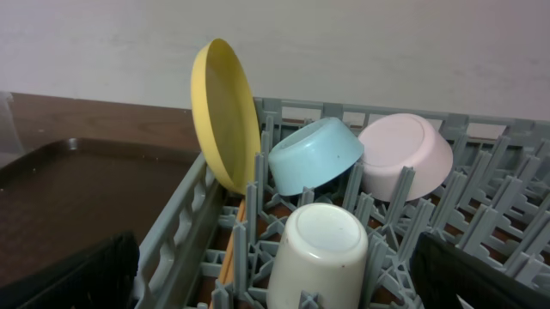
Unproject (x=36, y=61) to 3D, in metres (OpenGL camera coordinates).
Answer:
(-0.543, 0.212, -0.635)

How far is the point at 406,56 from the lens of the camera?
527 millimetres

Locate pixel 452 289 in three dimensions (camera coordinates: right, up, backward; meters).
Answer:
(0.046, -0.035, -0.070)

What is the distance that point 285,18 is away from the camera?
52.5cm

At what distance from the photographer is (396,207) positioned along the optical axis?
0.32 metres

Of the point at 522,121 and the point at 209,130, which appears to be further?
the point at 522,121

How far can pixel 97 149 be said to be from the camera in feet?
1.53

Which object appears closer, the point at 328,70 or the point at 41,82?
the point at 328,70

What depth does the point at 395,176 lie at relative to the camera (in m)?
0.31

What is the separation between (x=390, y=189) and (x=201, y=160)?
216 millimetres

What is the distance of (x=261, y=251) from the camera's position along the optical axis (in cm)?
28.6

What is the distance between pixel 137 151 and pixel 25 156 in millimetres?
153

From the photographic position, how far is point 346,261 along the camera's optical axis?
174mm

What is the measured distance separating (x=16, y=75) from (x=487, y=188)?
0.99 m

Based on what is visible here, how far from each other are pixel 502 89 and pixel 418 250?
61.8 cm

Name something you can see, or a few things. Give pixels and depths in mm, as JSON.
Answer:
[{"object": "yellow plate", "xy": [225, 116], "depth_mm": 352}]

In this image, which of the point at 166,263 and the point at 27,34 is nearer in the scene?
the point at 166,263

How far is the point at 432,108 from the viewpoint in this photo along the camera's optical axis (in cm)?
56.7
